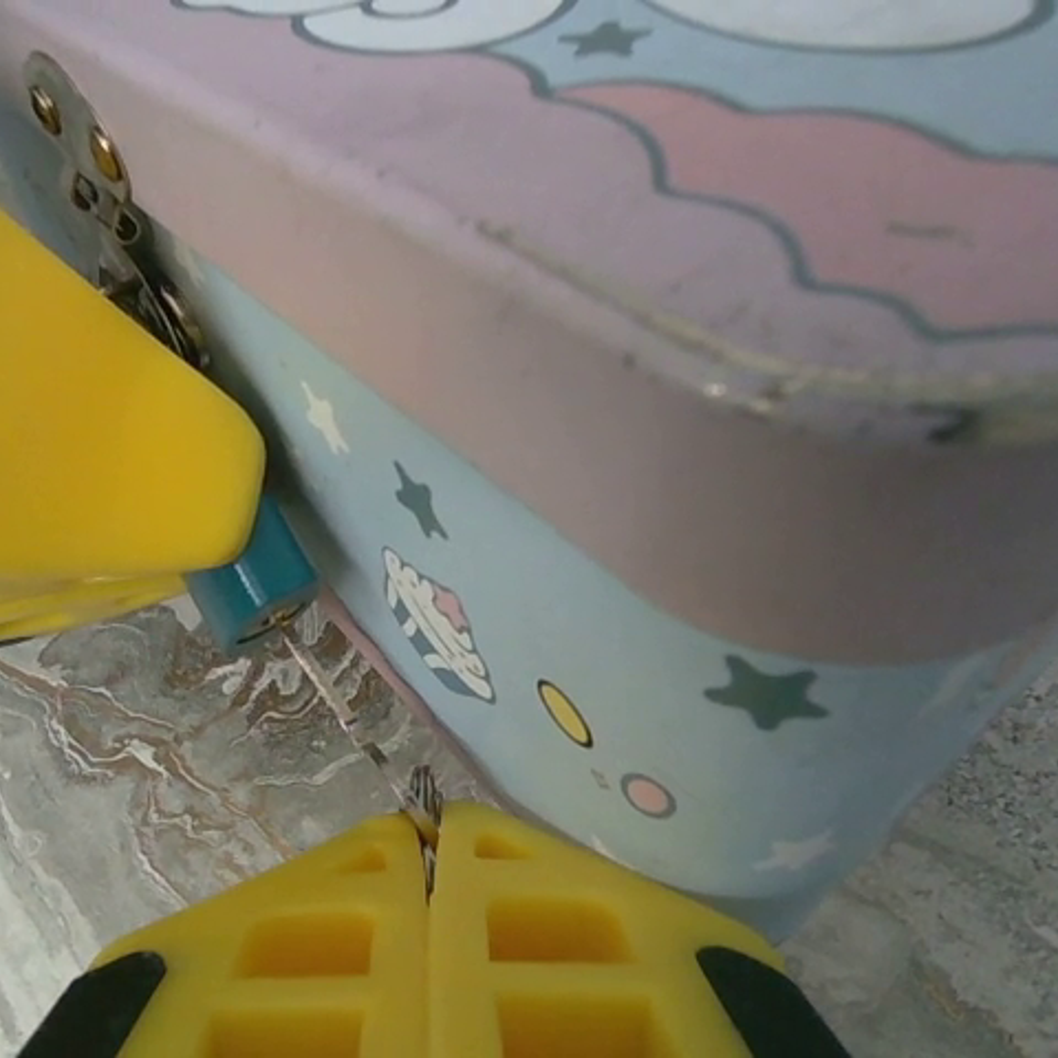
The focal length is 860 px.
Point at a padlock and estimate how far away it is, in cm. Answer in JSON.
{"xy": [250, 596], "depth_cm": 8.7}
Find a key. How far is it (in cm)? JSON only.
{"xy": [375, 752], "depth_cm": 15.3}
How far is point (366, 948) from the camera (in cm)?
7.2
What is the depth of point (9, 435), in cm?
6.5
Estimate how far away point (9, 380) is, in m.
0.065
